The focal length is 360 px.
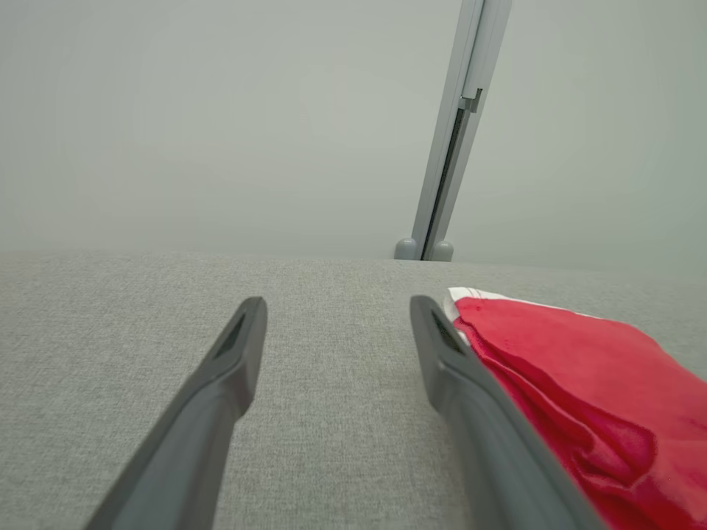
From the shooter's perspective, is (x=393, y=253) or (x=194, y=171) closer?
(x=194, y=171)

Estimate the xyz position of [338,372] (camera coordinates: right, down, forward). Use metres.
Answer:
(-0.009, 0.064, 0.212)

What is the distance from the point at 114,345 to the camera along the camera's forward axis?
0.706 feet

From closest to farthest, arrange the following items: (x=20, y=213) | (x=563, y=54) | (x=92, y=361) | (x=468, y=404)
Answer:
1. (x=468, y=404)
2. (x=92, y=361)
3. (x=563, y=54)
4. (x=20, y=213)

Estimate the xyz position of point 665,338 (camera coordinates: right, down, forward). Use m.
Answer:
(0.245, 0.058, 0.278)

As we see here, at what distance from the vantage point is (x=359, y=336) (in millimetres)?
243

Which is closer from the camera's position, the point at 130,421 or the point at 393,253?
the point at 130,421

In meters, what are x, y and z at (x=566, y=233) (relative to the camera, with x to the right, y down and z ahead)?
(0.413, -0.061, 0.708)

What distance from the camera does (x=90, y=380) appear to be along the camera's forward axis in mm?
190

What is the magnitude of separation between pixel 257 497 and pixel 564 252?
0.76 meters

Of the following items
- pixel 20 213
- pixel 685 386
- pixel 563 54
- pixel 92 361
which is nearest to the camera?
pixel 685 386

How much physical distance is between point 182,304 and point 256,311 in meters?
0.19

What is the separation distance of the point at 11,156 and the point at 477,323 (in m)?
0.74

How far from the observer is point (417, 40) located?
20.65 inches

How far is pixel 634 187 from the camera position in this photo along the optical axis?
0.66m

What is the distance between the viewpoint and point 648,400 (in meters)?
0.16

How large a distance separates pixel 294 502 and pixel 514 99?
2.037 feet

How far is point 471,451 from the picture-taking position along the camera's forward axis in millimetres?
64

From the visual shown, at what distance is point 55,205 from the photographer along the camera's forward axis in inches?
23.55

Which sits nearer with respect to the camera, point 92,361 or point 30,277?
point 92,361

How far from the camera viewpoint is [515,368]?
6.14 inches

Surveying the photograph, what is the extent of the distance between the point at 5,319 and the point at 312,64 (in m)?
0.48

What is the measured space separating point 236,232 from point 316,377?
0.50 meters
